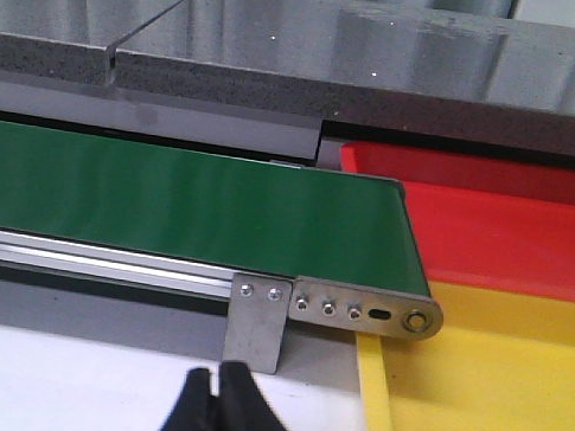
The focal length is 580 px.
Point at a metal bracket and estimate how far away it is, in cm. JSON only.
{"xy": [259, 303], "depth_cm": 32.7}
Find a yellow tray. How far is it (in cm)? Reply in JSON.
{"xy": [480, 410], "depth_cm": 33.9}
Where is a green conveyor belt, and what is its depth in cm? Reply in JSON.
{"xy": [164, 200], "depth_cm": 38.0}
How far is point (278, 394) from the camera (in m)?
0.34
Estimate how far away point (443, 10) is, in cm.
104.6
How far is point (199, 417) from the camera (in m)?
0.09
